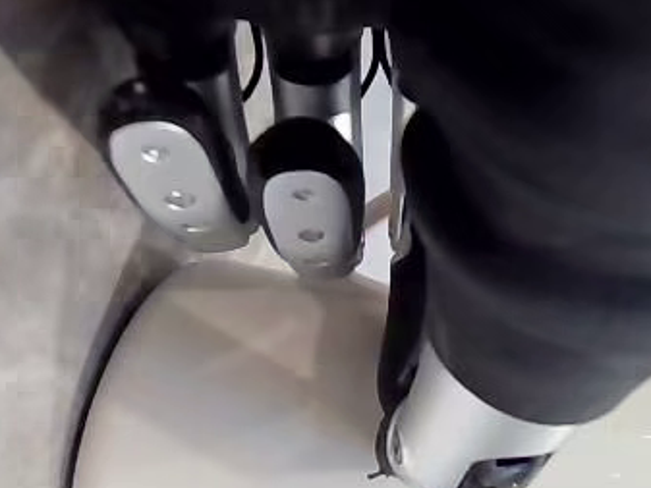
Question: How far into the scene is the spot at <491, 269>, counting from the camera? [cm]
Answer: 6.0 centimeters from the camera.

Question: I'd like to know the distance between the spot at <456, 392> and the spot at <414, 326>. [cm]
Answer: Around 1.8 centimeters.

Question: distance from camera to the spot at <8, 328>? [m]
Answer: It's roughly 0.101 meters from the lens.

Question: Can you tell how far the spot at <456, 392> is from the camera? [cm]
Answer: 7.7 centimeters from the camera.

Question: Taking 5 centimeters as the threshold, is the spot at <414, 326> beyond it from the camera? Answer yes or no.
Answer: Yes.

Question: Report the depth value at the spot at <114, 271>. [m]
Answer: I'd say 0.134 meters.

